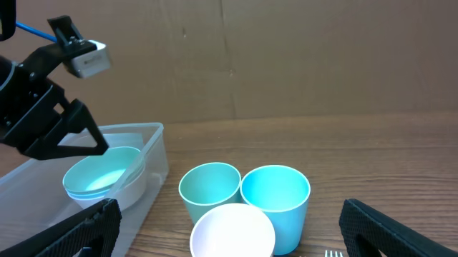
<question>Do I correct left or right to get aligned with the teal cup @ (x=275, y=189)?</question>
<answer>To grasp the teal cup @ (x=275, y=189), the jaws have to slide right.</answer>
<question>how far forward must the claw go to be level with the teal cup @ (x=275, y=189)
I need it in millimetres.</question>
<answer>In the gripper's forward direction, the gap from the tips to the teal cup @ (x=275, y=189) measures 165 millimetres.</answer>
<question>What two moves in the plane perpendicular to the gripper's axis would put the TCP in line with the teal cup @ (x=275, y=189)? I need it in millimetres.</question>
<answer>Aligning the claw with the teal cup @ (x=275, y=189) in the gripper's own frame takes 61 millimetres to the right and 124 millimetres down.</answer>
